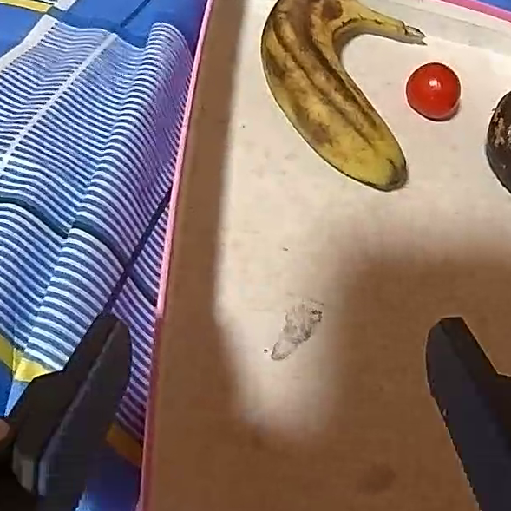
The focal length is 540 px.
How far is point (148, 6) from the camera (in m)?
0.256
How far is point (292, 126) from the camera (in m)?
0.220
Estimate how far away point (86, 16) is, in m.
0.242
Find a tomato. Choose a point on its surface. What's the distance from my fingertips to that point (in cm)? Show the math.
Where the fingertips would meet: at (276, 320), depth ≈ 13.1 cm
Tomato: at (433, 88), depth ≈ 23.0 cm
Forward = object depth − fingertip depth = 23.0 − 13.1 = 9.9 cm
Right of the fingertips ≈ 7.0 cm
Down from the fingertips ≈ -7.7 cm
Distance = √(forward² + right² + down²) = √(9.9² + 7.0² + (-7.7)²) = 14.4 cm
